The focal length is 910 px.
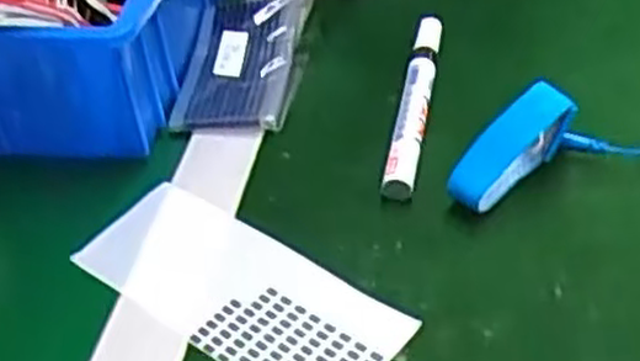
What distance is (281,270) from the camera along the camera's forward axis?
41.2cm

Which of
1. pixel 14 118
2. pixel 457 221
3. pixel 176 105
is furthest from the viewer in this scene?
pixel 176 105

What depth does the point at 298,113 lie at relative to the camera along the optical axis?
1.616 ft

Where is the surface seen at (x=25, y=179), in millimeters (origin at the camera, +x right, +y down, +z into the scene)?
(-162, -1, 498)

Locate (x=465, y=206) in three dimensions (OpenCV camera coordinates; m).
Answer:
(0.068, 0.012, 0.430)

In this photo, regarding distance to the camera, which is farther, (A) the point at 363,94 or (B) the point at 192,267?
(A) the point at 363,94

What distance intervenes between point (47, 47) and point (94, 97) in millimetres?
36

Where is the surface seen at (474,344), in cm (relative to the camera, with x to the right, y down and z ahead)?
(6.3, 6.7, 37.5)

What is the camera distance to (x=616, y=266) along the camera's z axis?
1.305ft

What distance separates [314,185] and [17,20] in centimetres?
16.4

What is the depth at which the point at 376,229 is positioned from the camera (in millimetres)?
429

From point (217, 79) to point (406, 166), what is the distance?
5.38 inches

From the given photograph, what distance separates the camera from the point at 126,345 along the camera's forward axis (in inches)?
15.29

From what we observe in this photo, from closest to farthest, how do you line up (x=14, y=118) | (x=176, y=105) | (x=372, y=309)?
(x=372, y=309) < (x=14, y=118) < (x=176, y=105)

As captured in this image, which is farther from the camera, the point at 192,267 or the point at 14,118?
the point at 14,118

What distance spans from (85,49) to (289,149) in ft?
0.380

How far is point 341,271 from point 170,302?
3.06 inches

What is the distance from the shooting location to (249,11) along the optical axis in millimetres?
547

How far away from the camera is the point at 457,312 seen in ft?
1.268

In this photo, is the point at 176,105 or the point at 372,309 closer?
the point at 372,309

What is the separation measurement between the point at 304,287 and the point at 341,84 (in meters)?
0.147

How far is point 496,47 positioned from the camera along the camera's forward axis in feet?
1.720

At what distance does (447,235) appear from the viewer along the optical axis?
42.2cm
